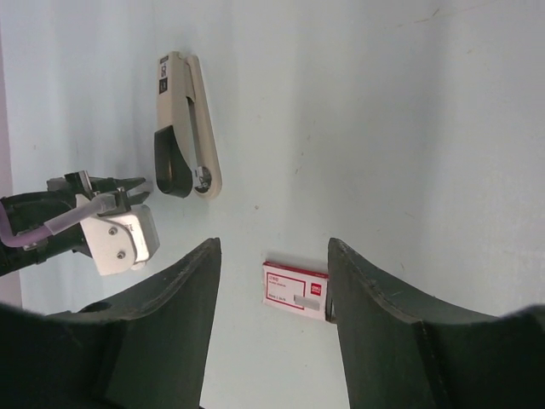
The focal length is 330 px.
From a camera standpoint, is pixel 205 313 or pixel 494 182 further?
pixel 494 182

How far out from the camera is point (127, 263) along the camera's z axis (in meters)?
0.257

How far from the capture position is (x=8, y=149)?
650 millimetres

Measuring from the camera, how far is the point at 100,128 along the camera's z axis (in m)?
0.464

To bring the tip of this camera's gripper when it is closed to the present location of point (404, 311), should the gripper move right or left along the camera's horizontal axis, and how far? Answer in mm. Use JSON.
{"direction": "right", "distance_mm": 28}

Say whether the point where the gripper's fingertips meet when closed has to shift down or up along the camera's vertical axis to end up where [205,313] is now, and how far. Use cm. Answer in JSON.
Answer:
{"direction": "down", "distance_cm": 1.9}

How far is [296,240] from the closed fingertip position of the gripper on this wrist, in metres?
0.157

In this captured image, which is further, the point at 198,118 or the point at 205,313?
the point at 198,118

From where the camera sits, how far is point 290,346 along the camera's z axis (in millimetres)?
318

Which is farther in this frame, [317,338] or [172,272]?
[317,338]

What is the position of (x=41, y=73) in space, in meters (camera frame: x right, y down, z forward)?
(-0.392, -0.222, 0.548)

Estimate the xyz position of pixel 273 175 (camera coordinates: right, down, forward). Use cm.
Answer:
(-0.3, -2.9, 31.2)

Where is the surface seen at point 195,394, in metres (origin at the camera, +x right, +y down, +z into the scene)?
(-0.025, 0.057, 0.101)

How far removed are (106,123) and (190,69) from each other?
0.604ft

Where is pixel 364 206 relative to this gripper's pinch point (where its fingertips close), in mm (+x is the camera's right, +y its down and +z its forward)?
(72, -17, 118)

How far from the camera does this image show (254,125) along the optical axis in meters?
0.319

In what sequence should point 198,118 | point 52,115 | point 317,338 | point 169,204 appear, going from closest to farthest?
point 317,338, point 198,118, point 169,204, point 52,115

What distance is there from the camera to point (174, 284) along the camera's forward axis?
0.090 meters

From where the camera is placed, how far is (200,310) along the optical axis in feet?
0.347

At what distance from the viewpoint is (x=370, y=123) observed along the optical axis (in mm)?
259

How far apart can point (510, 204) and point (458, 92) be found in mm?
82

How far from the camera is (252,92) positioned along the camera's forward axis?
12.50 inches

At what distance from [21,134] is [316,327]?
2.094 feet

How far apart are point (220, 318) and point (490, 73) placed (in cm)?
32.7

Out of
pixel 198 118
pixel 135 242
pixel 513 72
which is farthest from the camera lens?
pixel 198 118

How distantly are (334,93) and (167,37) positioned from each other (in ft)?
0.736
